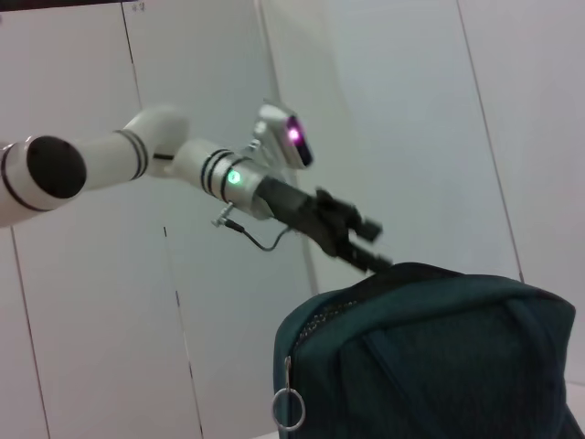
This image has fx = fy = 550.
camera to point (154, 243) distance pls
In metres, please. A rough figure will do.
1.42 m
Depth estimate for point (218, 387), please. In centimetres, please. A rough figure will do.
139 cm
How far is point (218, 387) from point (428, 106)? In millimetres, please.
890 mm
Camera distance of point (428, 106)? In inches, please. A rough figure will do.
34 in
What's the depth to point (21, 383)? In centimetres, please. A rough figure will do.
129 cm
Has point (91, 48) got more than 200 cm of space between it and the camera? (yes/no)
No
